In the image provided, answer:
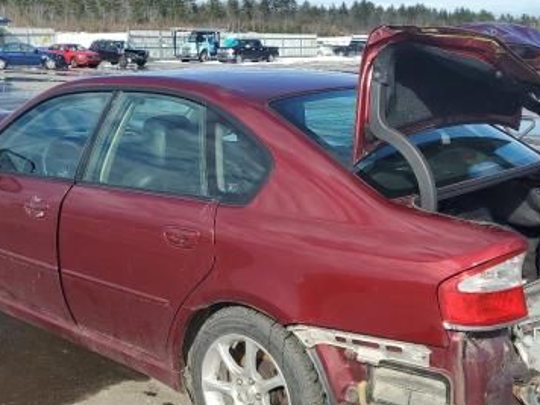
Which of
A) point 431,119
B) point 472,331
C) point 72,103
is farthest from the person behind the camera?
point 72,103

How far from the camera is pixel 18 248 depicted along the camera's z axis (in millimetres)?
3990

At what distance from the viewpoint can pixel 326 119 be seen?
3.36 m

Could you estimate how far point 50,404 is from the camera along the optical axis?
12.3 feet

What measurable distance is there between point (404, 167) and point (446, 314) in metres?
0.79

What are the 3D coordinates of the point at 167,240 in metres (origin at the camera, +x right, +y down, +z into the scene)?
(-0.42, 0.16, 3.22)

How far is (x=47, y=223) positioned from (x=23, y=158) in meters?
0.55

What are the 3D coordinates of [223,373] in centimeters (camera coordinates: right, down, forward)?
(-19, 70, 322)

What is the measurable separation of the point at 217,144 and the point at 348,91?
77 centimetres

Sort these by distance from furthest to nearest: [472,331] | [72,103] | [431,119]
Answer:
1. [72,103]
2. [431,119]
3. [472,331]

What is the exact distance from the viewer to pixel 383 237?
2699mm

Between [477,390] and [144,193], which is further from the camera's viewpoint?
[144,193]

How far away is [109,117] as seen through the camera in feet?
12.3

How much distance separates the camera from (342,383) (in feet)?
9.17

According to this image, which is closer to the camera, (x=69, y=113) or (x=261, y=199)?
(x=261, y=199)

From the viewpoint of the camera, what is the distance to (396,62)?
3065 millimetres

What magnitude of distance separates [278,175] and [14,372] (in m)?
2.01

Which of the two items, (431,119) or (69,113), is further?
(69,113)

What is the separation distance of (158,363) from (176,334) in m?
0.22

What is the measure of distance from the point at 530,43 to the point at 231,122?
125 centimetres

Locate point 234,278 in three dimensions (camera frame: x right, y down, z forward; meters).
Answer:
(-0.14, 0.29, 2.99)

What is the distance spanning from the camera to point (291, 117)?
10.5 feet

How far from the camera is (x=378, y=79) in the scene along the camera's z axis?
2969mm
